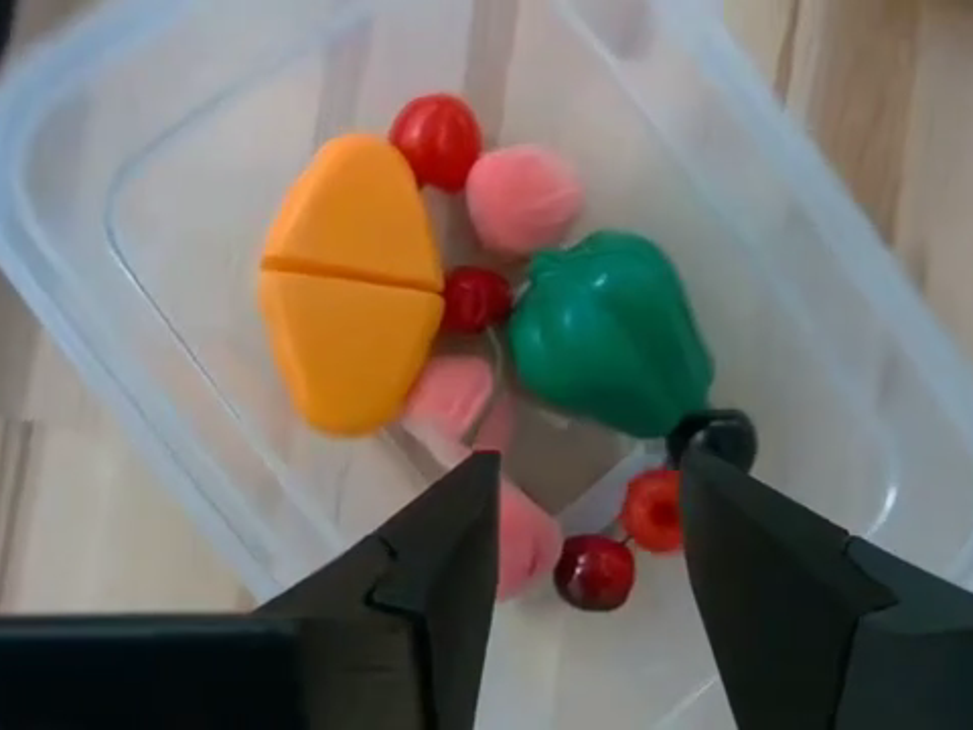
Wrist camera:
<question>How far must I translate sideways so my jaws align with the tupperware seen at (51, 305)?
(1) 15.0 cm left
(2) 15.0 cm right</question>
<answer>(1)</answer>
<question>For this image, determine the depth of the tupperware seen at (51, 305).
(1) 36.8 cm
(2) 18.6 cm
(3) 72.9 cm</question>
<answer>(2)</answer>
